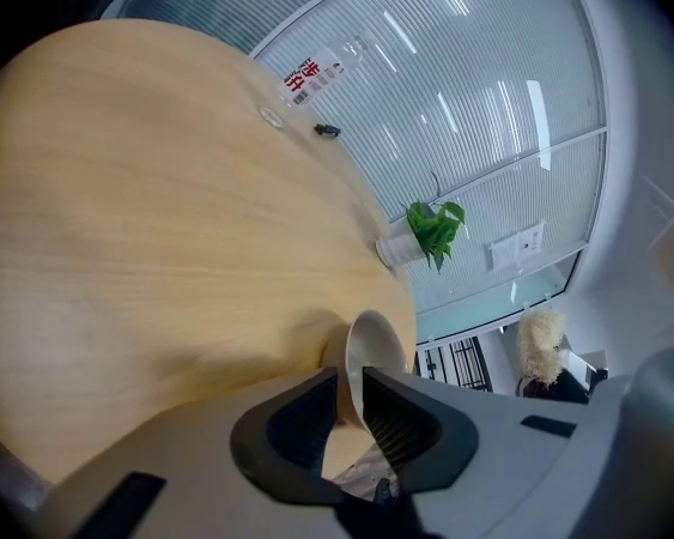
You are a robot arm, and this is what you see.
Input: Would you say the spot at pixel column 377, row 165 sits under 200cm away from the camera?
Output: yep
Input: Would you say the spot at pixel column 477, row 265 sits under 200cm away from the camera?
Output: yep
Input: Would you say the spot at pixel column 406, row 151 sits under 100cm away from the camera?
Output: yep
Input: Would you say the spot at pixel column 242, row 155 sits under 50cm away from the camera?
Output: yep
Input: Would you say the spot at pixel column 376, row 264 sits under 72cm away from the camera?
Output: yep
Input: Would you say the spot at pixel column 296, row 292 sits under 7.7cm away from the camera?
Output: nope
